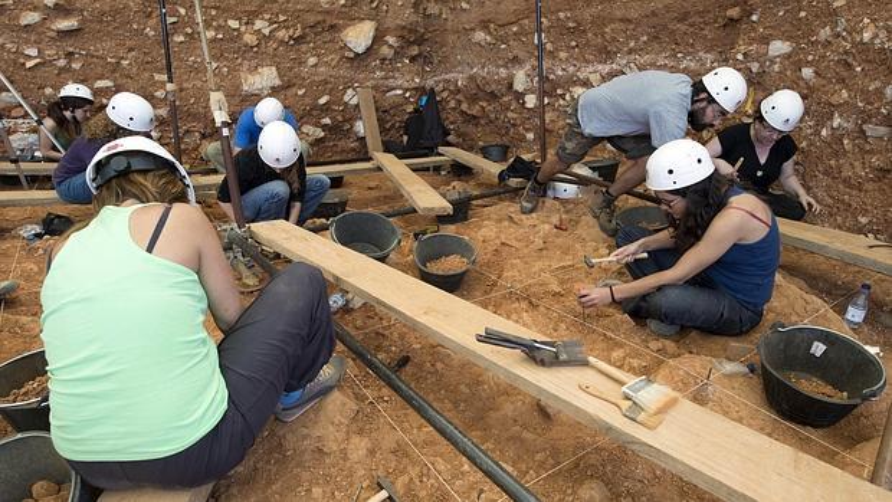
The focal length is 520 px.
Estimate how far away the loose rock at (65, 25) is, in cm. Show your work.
Edges: (50, 27), (80, 23)
Physical size across the view ≈ 29.0 cm
Size in the image = √((80 − 50)² + (27 − 23)²) = 30 px
Depth = focal length × physical size / size in the image = 520 × 29.0 / 30 = 502.7 cm
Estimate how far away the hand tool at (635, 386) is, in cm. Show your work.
Edges: (588, 361), (674, 404)
Physical size across the view ≈ 28.2 cm
Size in the image = √((674 − 588)² + (404 − 361)²) = 96 px
Depth = focal length × physical size / size in the image = 520 × 28.2 / 96 = 152.8 cm
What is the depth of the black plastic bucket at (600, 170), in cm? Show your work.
Edges: (583, 163), (620, 163)
Physical size across the view ≈ 33.5 cm
Size in the image = 620 − 583 = 37 px
Depth = focal length × physical size / size in the image = 520 × 33.5 / 37 = 470.8 cm
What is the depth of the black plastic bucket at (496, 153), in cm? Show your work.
Edges: (479, 150), (509, 150)
Physical size across the view ≈ 32.6 cm
Size in the image = 509 − 479 = 30 px
Depth = focal length × physical size / size in the image = 520 × 32.6 / 30 = 565.1 cm
